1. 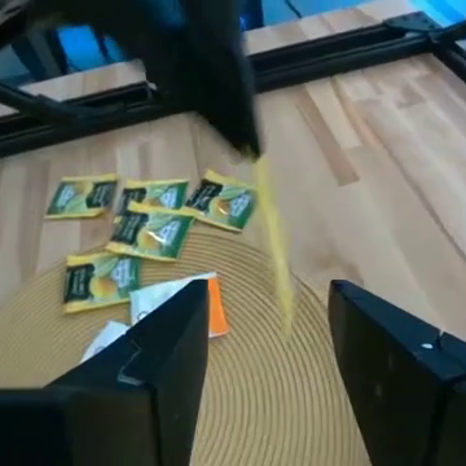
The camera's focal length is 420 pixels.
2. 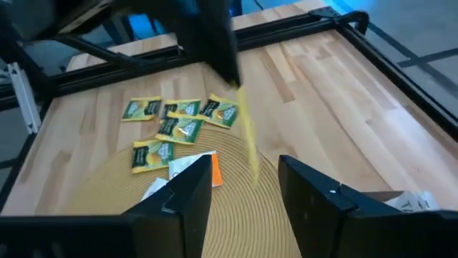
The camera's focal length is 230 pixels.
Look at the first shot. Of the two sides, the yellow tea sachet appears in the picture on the left.
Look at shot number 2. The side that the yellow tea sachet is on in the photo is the left.
